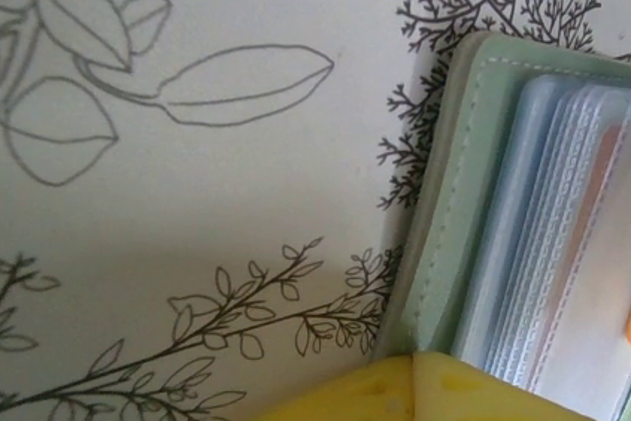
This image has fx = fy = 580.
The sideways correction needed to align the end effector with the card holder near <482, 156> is ten millimetres to the right.
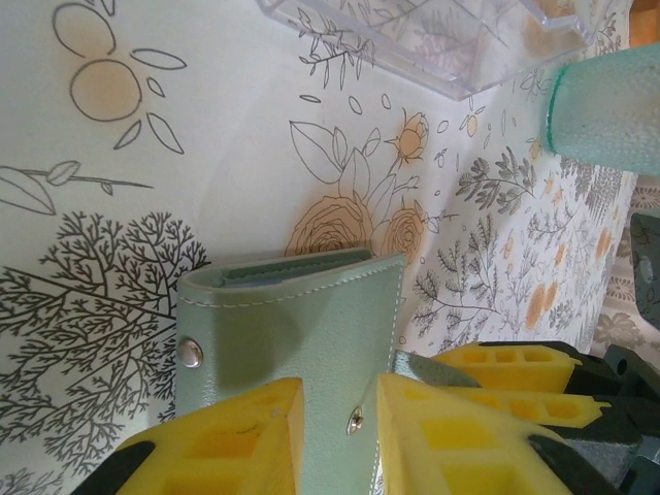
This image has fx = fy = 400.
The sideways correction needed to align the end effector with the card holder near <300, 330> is ten millimetres to the left.
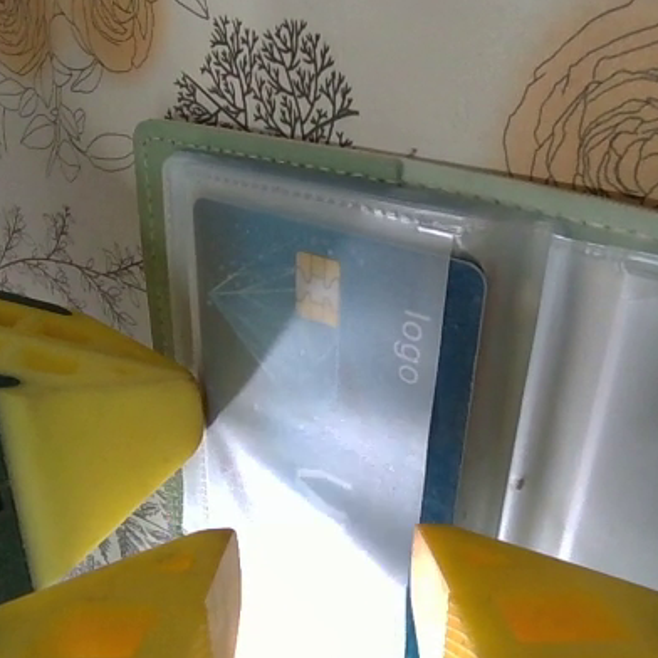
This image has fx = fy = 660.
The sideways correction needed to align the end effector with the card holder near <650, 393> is thirty-nine millimetres to the right.
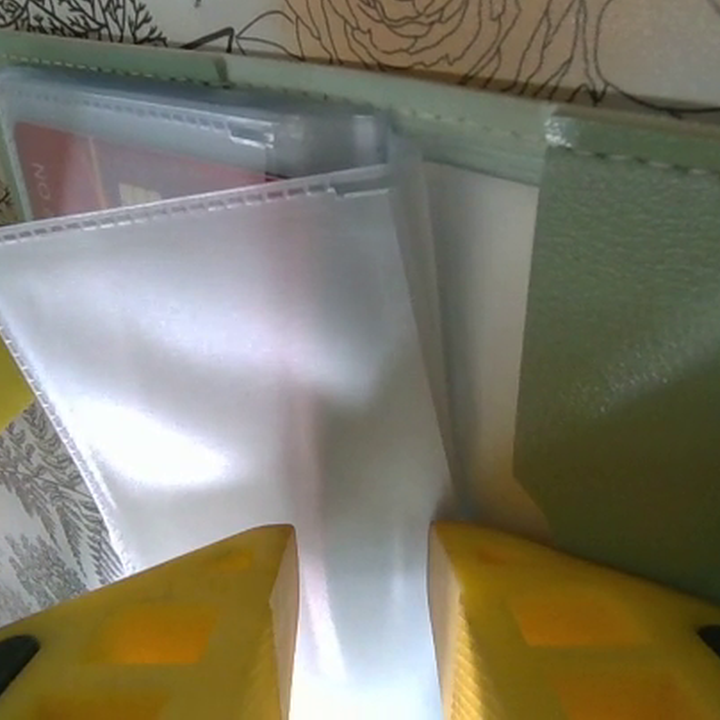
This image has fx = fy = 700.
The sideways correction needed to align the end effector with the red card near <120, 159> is thirty-two millimetres to the left.
